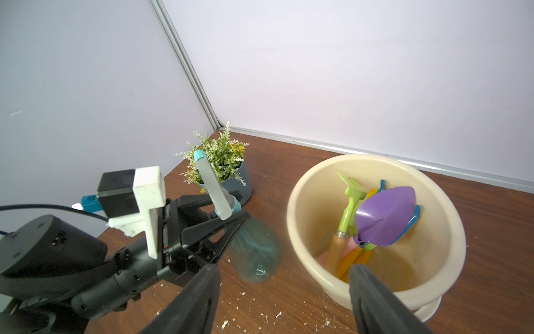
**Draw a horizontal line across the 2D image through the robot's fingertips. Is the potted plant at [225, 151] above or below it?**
above

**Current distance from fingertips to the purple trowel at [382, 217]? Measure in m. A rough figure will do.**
roughly 0.26 m

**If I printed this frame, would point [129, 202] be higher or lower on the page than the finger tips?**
higher

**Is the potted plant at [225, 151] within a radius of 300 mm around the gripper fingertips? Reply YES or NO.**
NO

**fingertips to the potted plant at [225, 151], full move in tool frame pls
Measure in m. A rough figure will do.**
0.13 m left / 0.08 m down / 0.37 m forward

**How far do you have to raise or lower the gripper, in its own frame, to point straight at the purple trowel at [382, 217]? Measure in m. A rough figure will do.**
0.11 m down

